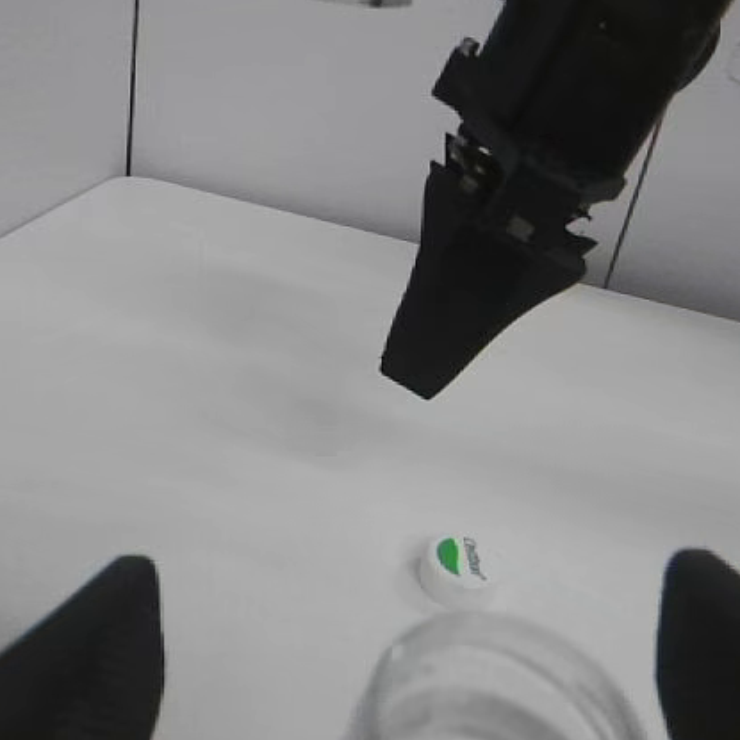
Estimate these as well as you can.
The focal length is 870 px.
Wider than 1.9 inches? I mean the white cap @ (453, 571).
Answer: No.
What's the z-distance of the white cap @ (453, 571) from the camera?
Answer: Maybe 34.8 centimetres.
